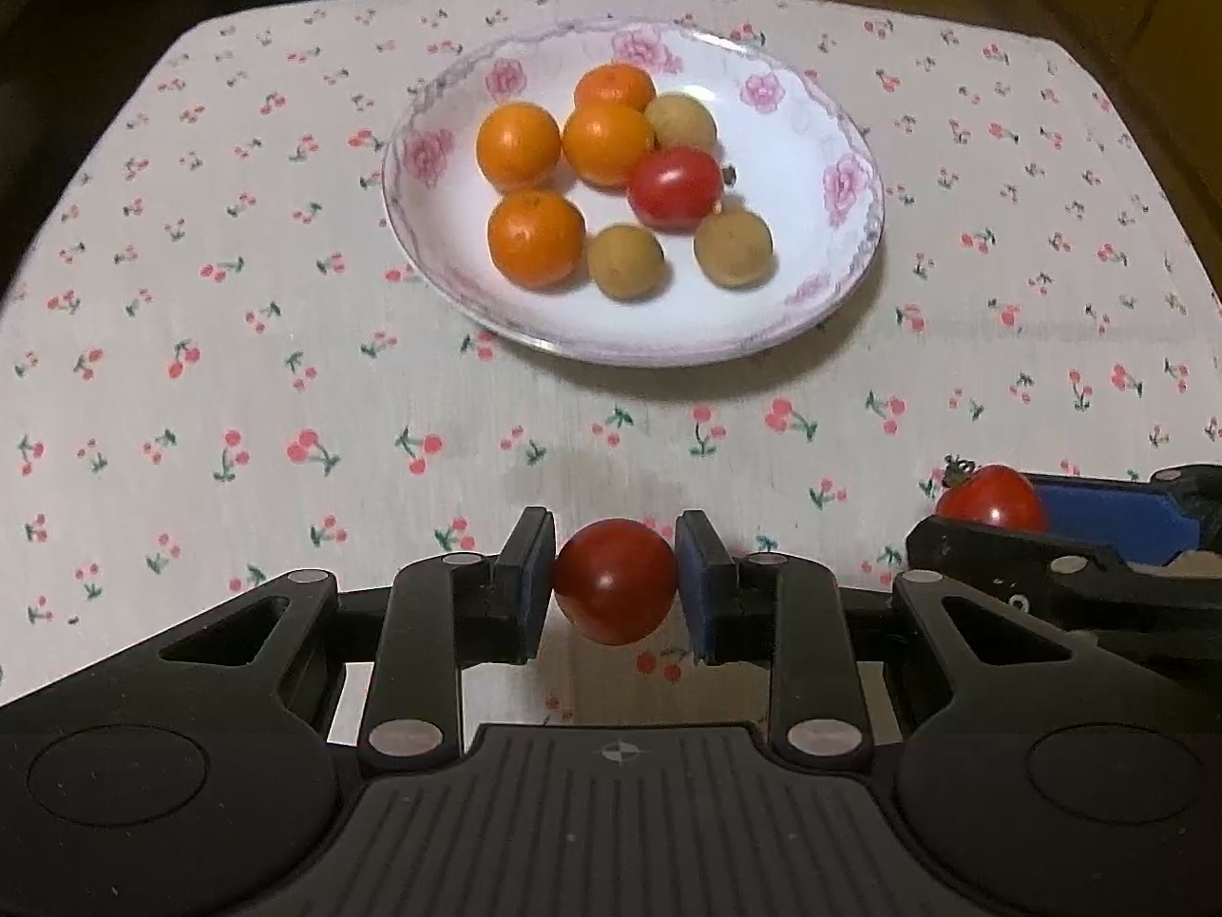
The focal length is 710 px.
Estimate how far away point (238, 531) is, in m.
0.204
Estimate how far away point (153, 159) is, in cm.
29.1
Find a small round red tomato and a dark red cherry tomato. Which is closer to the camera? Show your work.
Small round red tomato: pixel (677, 183), depth ≈ 25.4 cm
Dark red cherry tomato: pixel (613, 574), depth ≈ 14.0 cm
Comparison: 14.0 < 25.4
Closer to the camera: dark red cherry tomato
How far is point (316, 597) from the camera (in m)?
0.091
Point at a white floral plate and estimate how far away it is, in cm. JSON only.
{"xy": [809, 175], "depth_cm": 28.2}
